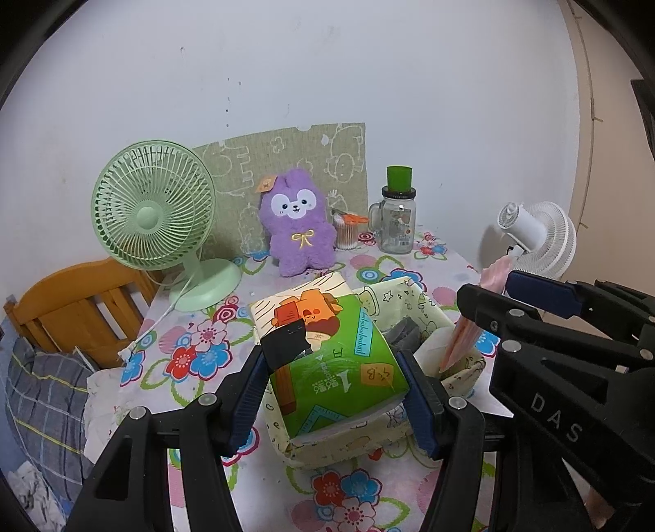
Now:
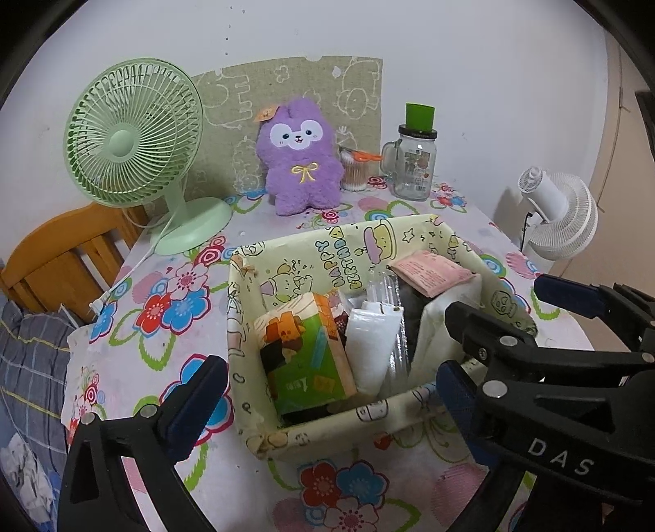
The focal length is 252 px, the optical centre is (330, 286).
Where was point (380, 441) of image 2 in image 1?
[374, 454]
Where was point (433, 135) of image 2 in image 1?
[412, 194]
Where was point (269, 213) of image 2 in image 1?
[274, 275]
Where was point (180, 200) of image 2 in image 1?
[196, 264]
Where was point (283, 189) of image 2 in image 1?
[285, 254]
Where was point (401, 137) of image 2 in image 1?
[385, 199]
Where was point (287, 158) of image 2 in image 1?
[287, 226]
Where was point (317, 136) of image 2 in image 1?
[311, 205]
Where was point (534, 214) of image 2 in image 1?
[515, 246]
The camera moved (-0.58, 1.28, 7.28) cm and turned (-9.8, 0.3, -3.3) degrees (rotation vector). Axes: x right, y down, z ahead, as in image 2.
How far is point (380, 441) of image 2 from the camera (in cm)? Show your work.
In image 1: (374, 454)
Lens distortion: too large to triangulate
Depth by eye ≈ 17.4 cm
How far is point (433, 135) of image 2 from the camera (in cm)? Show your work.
In image 1: (412, 194)
Lens distortion: too large to triangulate
Depth by eye ≈ 35.8 cm
